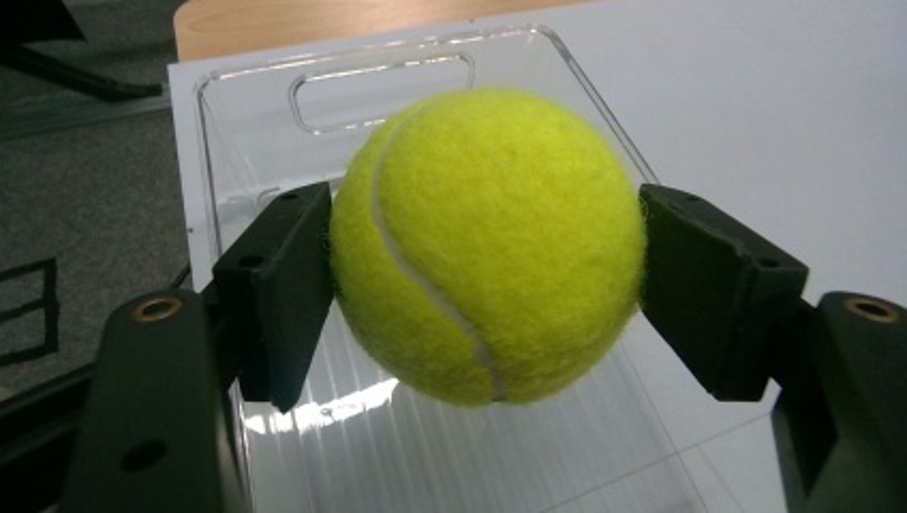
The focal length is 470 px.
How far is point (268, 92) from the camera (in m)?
0.200
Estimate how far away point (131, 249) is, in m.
0.958
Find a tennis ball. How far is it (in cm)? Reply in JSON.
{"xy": [486, 244], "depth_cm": 8.4}
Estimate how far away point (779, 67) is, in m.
0.336
